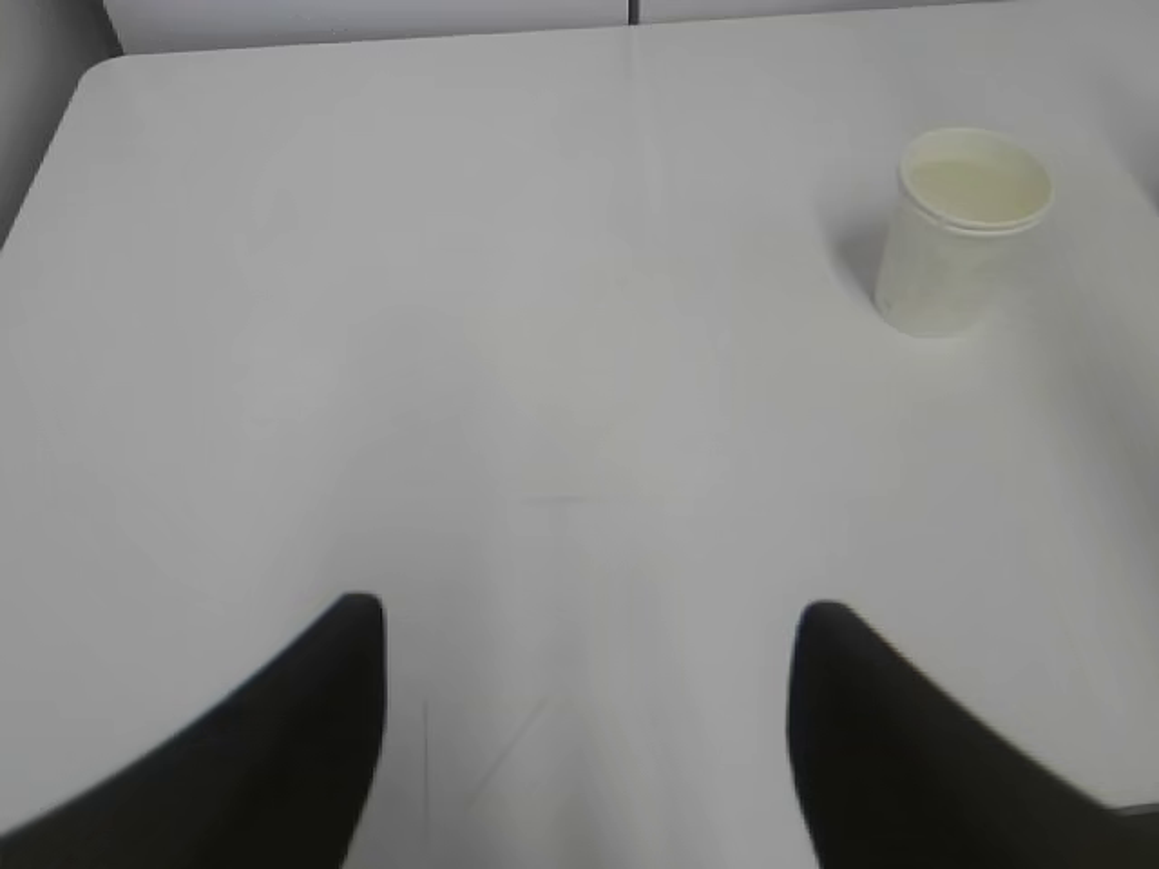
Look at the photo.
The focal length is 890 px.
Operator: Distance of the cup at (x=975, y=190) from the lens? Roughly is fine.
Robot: 42 centimeters
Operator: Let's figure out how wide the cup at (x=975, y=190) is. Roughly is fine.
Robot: 6 centimeters
